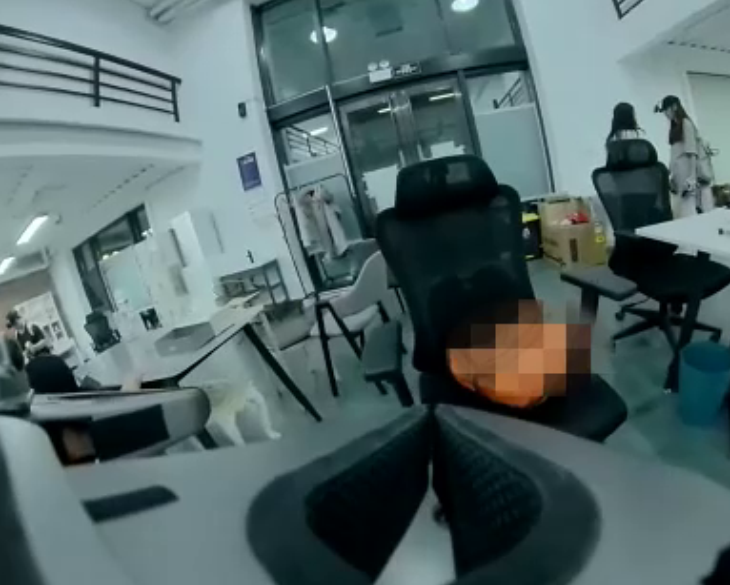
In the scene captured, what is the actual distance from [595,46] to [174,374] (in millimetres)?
4817

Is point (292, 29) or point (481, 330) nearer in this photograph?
point (481, 330)

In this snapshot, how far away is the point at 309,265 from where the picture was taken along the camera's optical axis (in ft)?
13.777

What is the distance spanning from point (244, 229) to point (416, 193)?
11.832ft

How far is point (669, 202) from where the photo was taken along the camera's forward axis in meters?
1.022

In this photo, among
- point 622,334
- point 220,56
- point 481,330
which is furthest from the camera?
point 220,56

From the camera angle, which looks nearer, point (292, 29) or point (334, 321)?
point (334, 321)

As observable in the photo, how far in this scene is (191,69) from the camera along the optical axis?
3.378 meters

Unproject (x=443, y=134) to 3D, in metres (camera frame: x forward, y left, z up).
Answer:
(3.245, -0.928, 2.016)

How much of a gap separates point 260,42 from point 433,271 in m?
4.689

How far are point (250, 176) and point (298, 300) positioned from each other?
70.32 inches

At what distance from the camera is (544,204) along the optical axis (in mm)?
2746

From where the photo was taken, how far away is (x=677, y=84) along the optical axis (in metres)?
1.801

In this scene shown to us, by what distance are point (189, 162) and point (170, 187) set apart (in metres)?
0.627

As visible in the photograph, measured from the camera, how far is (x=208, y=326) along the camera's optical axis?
45.06 inches

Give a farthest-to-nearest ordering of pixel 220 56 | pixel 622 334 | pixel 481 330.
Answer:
pixel 220 56
pixel 622 334
pixel 481 330

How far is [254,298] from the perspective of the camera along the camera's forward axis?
3849 millimetres

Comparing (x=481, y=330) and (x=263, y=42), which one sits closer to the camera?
(x=481, y=330)

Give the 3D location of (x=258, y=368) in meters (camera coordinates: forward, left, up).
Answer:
(2.206, 0.820, -0.578)

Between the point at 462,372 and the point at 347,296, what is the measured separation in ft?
2.890

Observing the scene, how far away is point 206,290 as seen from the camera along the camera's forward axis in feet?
12.723

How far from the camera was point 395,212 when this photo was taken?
914mm

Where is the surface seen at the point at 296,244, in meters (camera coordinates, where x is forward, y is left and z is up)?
(3.996, 0.953, 0.641)
